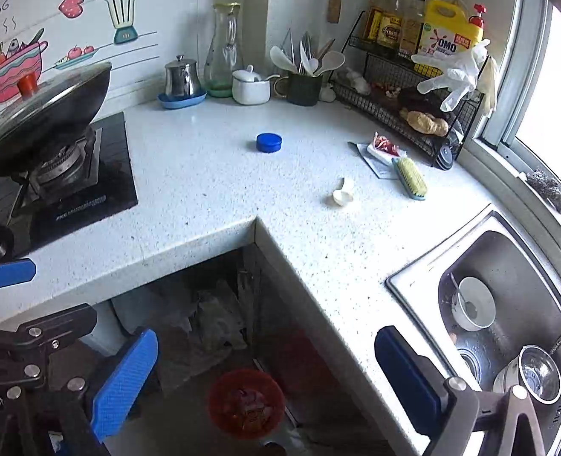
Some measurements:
Q1. Relative to the spot at [417, 265], how far back does the spot at [277, 92] sit in centimeters?
A1. ~32.0 cm

Q2. quick check: the spot at [421, 371] or the small blue cap at [268, 142] closer to cam?
A2. the spot at [421, 371]

Q3. Need depth of the spot at [344, 111] from the camera. Give it in centimeters.
A3. ~62.9 cm

Q4. Which one is more in the foreground, the spot at [50, 249] or the spot at [251, 409]?
A4. the spot at [50, 249]

Q5. Find the real distance, not the image one, between the spot at [251, 409] and the small blue cap at [268, 142]. Give it in centimeters.
A5. ~80.1 cm

Q6. The spot at [277, 92] to the spot at [421, 371], how far in centimeters?
A6. ~67.6 cm

Q7. Work out how far the spot at [461, 310] is from the camera's viewpoint. Give it in centimeters.
A7. ~25.3 cm

Q8. How much distance lies between the spot at [417, 265] and the spot at [461, 310], point to point in centimeters?
A8. ~8.4 cm

